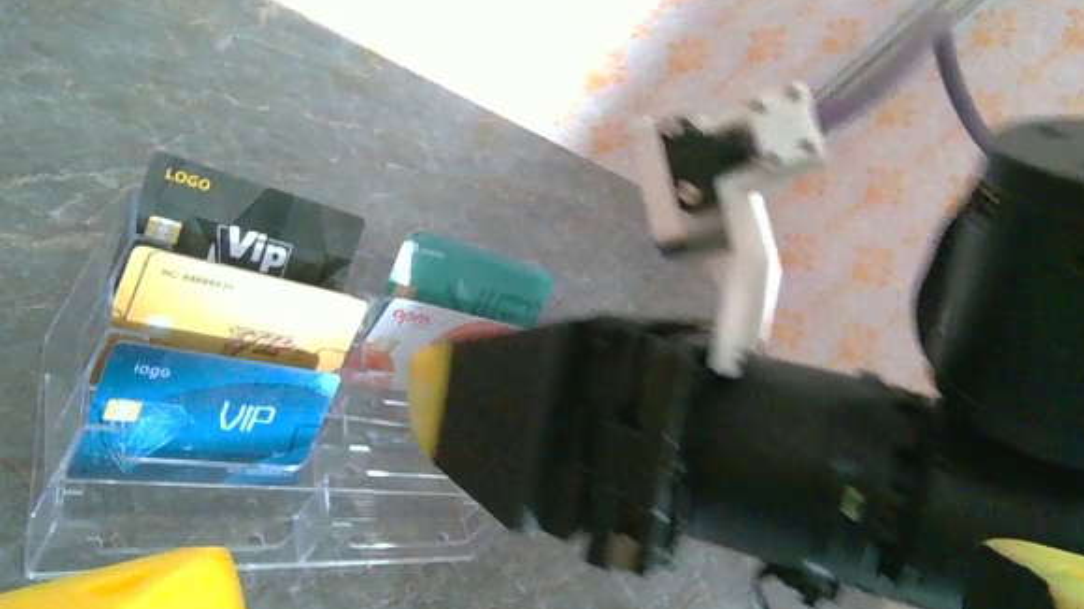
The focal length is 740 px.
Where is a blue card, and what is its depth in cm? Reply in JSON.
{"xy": [176, 415], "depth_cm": 27.0}
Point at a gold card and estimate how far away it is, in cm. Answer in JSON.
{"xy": [193, 303], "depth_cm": 26.8}
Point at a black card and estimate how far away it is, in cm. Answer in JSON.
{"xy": [206, 213], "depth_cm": 27.4}
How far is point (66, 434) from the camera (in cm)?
25.5
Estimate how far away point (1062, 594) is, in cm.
7.4
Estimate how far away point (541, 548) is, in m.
0.431
